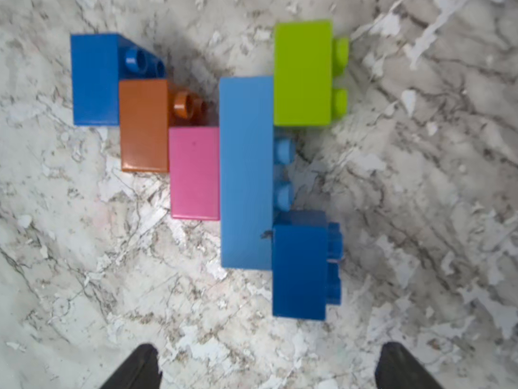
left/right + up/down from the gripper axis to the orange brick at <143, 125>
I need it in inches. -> Left: 1.7 in and up: 2.1 in.
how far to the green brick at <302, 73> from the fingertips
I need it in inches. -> ~3.4 in.
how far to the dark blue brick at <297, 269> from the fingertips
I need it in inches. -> ~1.2 in.
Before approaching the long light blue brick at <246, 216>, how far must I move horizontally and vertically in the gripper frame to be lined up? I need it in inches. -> Left: 0.2 in and up: 1.1 in.
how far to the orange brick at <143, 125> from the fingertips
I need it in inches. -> ~3.3 in.
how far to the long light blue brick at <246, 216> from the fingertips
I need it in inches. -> ~1.7 in.
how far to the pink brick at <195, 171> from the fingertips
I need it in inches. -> ~2.5 in.
